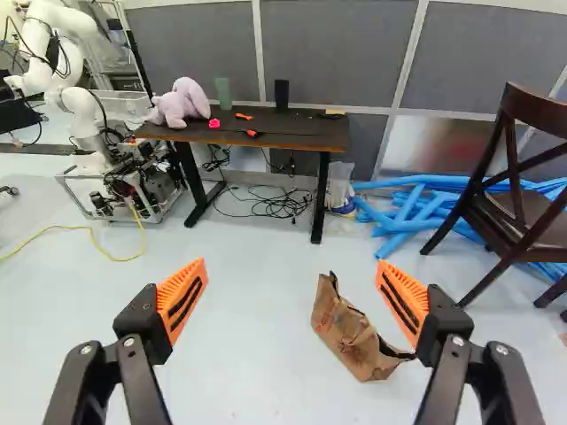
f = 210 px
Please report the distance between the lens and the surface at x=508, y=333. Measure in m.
0.951
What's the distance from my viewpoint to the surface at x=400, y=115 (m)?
1.347
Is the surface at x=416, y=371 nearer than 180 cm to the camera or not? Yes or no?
Yes.
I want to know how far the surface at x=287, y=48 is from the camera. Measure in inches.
48.3
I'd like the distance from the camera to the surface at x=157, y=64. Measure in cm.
140.3
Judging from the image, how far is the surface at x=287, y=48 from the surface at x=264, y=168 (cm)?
82.5
